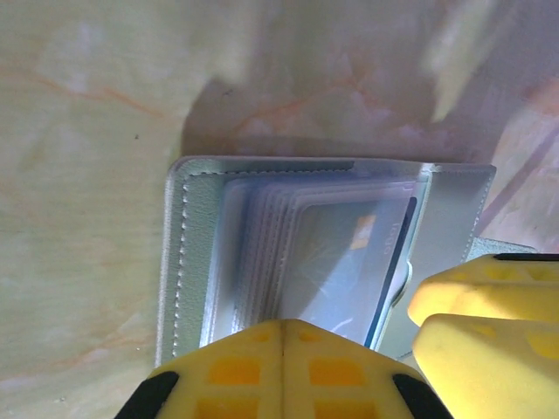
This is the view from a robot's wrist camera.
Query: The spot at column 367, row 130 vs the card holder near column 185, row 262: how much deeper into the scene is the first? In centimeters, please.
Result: 2.8 cm
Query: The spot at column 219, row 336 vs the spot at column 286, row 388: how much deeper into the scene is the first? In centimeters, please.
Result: 3.0 cm
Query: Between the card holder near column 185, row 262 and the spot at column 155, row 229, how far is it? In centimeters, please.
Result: 1.1 cm
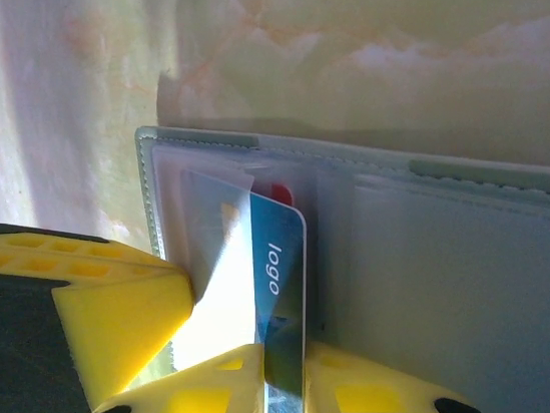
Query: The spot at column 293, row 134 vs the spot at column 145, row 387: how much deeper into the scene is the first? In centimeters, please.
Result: 2.2 cm
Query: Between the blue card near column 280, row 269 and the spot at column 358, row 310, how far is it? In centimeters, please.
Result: 2.0 cm
